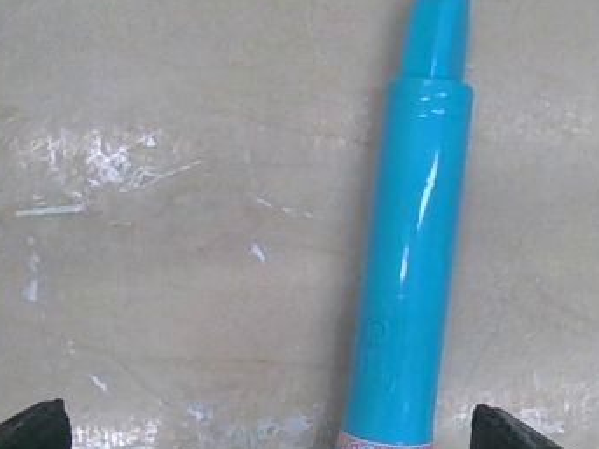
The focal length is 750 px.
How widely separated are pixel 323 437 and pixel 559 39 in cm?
18.3

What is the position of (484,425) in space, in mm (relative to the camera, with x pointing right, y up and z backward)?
(34, -37, -133)

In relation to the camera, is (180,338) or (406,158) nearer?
(406,158)

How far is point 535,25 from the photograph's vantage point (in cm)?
29.7

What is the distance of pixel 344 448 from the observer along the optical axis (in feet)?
0.891

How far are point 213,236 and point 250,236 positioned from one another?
14 mm

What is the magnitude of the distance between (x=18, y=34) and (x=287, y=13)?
0.101 metres

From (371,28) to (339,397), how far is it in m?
0.145

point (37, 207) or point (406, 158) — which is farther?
point (37, 207)

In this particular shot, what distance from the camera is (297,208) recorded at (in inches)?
11.68

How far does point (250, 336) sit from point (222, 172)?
66mm

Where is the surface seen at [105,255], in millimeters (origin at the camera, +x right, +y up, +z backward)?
(-76, -13, -295)

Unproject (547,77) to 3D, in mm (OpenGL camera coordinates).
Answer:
(97, 57, -299)

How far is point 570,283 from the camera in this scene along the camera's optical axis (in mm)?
303

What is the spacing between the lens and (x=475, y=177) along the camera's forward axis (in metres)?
0.299

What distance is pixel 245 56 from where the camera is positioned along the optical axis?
0.293 meters

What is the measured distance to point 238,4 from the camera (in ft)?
0.960

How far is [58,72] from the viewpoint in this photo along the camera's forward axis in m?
0.291

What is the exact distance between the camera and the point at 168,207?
295mm

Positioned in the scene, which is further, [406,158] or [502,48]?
[502,48]

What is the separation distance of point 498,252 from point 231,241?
0.107 meters
